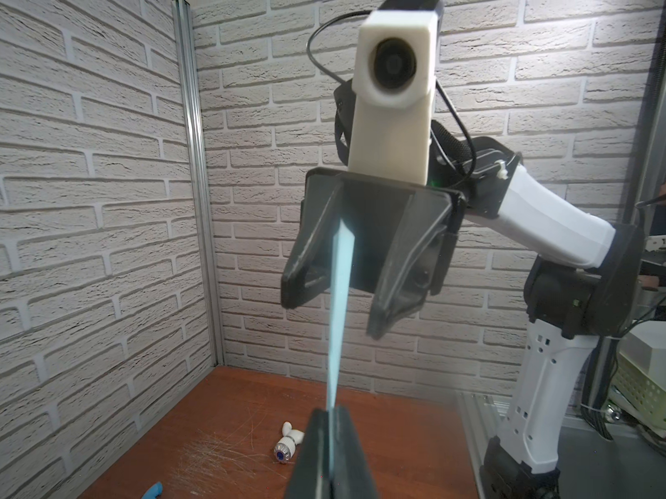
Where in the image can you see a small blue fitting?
(153,491)

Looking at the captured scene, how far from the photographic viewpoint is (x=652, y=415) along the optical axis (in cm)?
59.0

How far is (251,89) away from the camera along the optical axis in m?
0.719

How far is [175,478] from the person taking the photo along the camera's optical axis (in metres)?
0.518

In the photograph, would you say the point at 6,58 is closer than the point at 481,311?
Yes

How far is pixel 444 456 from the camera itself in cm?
56.4

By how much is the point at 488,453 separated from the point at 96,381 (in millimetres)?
740

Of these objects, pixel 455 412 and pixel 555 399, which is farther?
pixel 455 412

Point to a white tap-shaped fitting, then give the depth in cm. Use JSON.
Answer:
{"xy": [289, 443], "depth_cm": 56.4}

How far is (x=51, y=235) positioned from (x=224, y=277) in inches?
16.22

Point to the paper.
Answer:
(337, 311)

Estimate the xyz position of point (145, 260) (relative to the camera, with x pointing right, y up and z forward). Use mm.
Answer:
(-443, -25, 660)

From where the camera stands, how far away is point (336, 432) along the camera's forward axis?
76 mm

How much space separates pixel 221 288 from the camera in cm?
85.8

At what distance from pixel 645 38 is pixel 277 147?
29.58 inches

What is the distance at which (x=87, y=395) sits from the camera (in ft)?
1.774

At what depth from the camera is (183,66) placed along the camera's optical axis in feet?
2.395

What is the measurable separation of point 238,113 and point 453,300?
27.97 inches

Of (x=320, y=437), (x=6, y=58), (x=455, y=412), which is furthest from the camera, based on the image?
(x=455, y=412)

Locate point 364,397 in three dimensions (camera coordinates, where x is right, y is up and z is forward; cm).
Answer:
(8.3, -36.0, 72.0)
